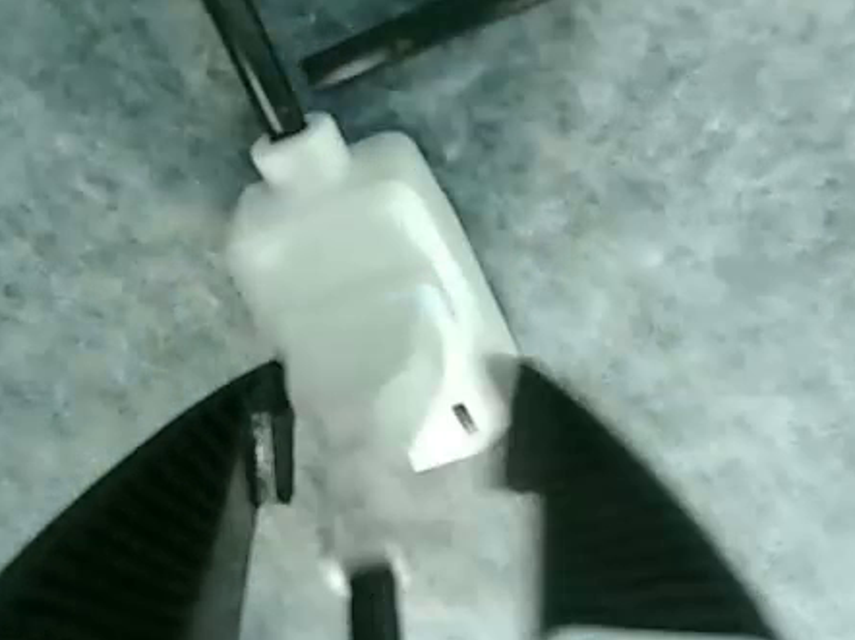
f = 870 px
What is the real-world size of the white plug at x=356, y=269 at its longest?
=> About 4.9 centimetres.
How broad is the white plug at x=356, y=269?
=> About 2.9 centimetres.
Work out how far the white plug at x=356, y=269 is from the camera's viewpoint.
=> About 11.1 centimetres.
